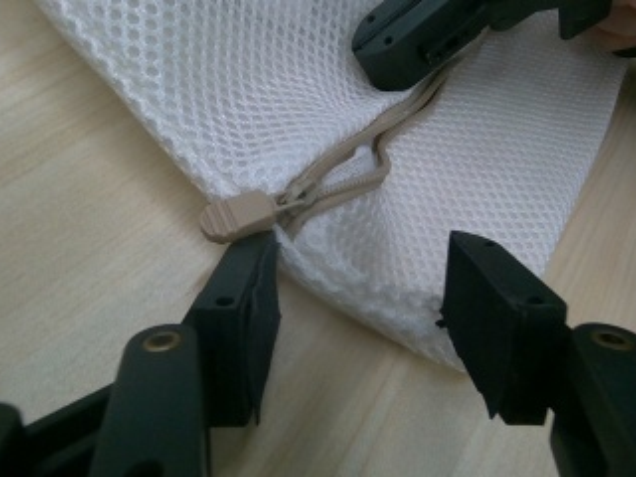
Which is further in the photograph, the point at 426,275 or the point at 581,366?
the point at 426,275

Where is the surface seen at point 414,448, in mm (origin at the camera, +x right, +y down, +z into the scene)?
(24, 52, 107)

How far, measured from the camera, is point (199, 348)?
0.07 m

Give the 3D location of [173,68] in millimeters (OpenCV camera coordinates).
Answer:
(-34, -40, 101)

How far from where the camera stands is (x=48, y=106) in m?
0.12

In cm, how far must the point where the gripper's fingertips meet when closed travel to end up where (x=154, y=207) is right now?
5.6

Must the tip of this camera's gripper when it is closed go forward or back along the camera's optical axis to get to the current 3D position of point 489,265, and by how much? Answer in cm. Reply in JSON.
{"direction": "back", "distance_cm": 3.2}

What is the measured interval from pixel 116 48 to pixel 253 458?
0.10m

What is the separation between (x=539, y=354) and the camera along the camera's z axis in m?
0.07

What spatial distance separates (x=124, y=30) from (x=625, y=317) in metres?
0.17

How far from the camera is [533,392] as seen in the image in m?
0.07

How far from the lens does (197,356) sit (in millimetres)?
63

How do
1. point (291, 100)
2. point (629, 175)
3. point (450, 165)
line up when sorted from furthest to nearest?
point (629, 175)
point (450, 165)
point (291, 100)

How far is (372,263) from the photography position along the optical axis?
0.347 feet

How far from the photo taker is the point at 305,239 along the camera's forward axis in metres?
0.10

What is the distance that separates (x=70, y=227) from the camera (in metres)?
0.11

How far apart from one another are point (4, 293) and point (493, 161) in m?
0.15

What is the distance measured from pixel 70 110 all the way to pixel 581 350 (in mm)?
133

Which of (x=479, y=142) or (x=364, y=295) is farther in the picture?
(x=479, y=142)

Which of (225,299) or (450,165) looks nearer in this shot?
(225,299)

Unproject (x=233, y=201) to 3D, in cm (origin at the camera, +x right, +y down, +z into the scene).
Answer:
(-1.8, -0.8, 9.1)

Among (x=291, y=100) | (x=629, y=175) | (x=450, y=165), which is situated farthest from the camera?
(x=629, y=175)

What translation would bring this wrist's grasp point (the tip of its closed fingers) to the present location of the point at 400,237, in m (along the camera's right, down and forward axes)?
(0.012, -0.008, 0.003)

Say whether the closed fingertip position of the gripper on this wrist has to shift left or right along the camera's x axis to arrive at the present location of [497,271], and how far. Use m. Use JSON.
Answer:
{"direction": "right", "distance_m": 0.023}

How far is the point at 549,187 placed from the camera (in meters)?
0.16

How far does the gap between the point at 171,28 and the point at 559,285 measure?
14.0 centimetres
